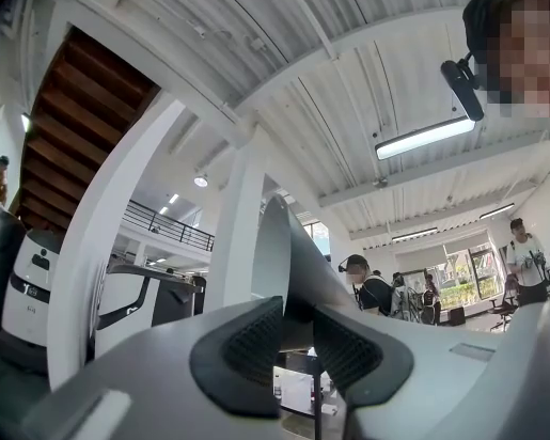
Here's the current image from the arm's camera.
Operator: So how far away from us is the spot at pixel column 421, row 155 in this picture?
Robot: 63.9 inches
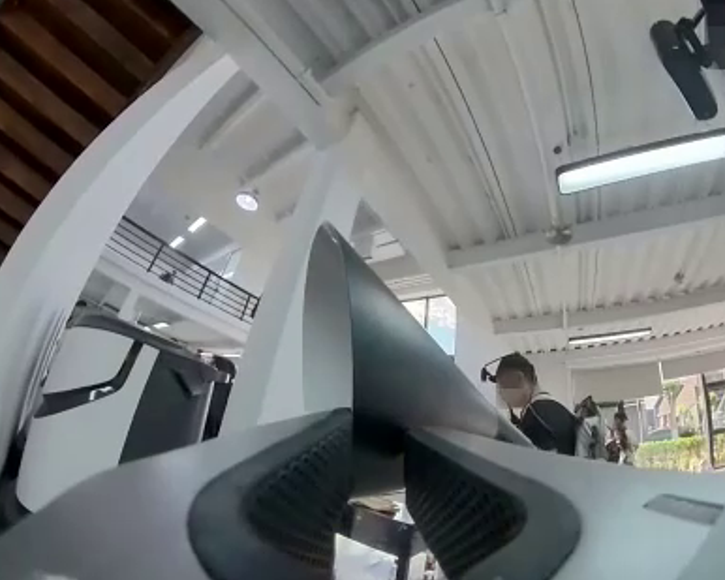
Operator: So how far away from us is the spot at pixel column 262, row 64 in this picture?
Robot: 47.5 inches
